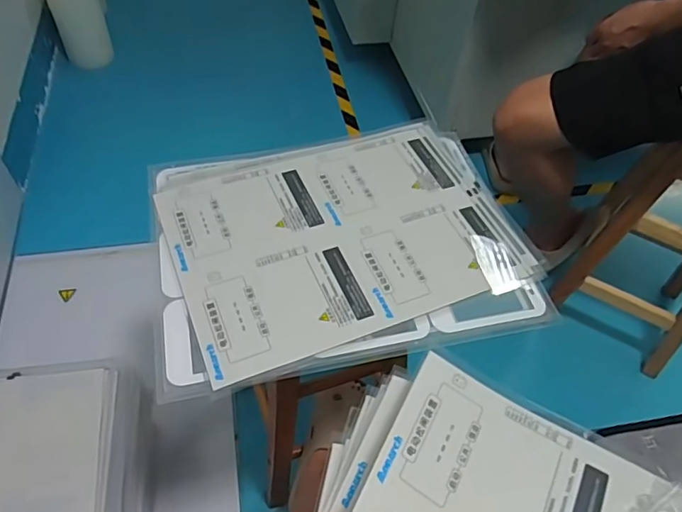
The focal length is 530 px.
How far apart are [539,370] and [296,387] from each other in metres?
0.893

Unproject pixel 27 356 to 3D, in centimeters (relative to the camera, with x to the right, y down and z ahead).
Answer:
(-76.0, 24.3, 128.3)

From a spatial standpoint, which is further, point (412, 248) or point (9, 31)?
point (9, 31)

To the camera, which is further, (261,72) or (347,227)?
(261,72)

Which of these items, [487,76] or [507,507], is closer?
[507,507]

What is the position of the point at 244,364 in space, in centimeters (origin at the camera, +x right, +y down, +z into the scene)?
(-9.5, 10.7, 52.5)

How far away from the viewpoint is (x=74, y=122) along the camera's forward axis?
1912 millimetres

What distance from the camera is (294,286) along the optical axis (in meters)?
0.585

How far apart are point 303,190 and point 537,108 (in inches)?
17.19

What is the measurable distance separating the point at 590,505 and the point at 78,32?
2.098m

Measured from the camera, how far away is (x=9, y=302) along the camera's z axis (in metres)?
1.301

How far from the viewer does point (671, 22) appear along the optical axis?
79.3cm

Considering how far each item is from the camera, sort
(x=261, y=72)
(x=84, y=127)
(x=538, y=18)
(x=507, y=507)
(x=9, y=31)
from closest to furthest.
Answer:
(x=507, y=507) < (x=538, y=18) < (x=9, y=31) < (x=84, y=127) < (x=261, y=72)

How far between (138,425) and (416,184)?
624 mm

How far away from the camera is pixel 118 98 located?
205.5 cm

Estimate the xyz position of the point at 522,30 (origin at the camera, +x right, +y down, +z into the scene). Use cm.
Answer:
(45.5, -56.8, 133.2)

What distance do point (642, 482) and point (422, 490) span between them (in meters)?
0.191

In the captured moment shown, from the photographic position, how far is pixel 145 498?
0.872m

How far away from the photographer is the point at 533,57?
139.3 centimetres

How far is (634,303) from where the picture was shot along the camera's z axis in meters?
1.214

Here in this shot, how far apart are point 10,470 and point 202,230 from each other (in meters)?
0.535

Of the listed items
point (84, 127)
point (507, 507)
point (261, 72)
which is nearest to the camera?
point (507, 507)

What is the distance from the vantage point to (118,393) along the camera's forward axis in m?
0.872
